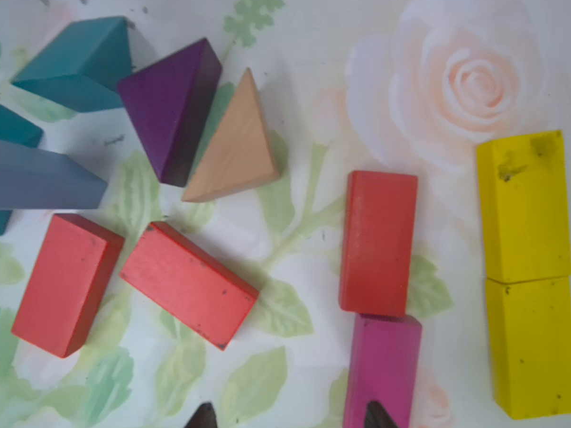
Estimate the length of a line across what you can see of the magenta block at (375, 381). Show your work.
True size ≈ 3.0 cm
Edge pixels: (348, 378), (414, 386)
Size in pixels = √((414 − 348)² + (386 − 378)²) = 66 px
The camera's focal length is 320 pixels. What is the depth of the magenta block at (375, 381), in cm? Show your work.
Depth = focal length × true size ÷ size in pixels = 320 × 3.0 ÷ 66 = 14.5 cm
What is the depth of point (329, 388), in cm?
16.6
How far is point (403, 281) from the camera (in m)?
0.145
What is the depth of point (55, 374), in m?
0.172
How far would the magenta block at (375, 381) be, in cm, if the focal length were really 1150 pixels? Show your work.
Depth = focal length × true size ÷ size in pixels = 1150 × 3.0 ÷ 66 = 52.3 cm
